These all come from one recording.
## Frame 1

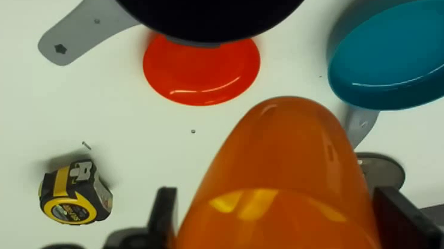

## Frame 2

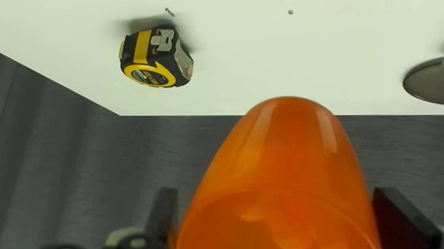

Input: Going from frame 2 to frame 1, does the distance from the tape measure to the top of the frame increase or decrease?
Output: increase
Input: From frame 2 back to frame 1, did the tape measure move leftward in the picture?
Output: yes
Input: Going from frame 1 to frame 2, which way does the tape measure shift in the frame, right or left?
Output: right
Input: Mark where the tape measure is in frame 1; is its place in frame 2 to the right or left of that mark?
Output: right
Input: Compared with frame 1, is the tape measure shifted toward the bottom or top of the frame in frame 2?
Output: top
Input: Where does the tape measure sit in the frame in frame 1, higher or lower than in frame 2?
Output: lower
